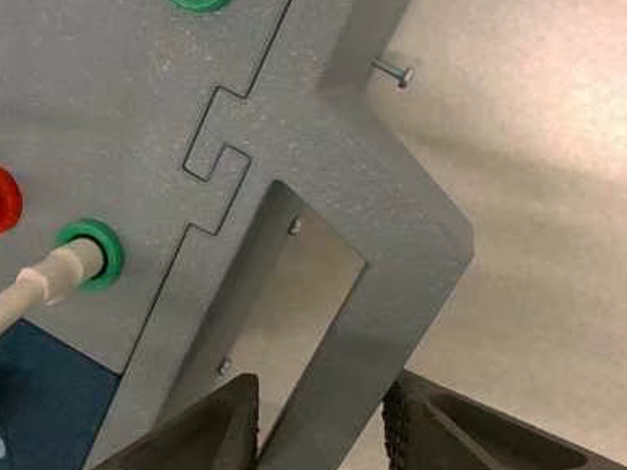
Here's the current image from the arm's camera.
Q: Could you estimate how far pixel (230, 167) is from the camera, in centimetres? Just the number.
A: 11.7
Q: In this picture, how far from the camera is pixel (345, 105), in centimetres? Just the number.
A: 11.5
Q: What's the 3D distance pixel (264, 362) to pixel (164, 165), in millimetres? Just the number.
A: 114
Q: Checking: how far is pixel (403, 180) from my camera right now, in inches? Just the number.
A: 4.3
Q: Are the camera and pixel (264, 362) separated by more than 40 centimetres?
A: No.
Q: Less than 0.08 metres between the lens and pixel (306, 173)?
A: No.
